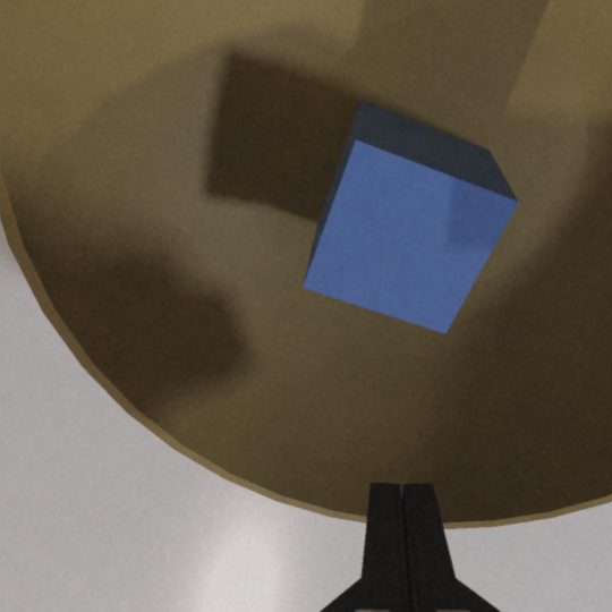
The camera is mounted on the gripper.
From the hand's current position, the bowl seen at [320, 398] is to the left.
From the hand's current position, pixel [96, 6] is to the left.
For the TCP to aim directly at the cube seen at [407, 219], the required in-plane correction is 0.1 cm right and 6.1 cm up.
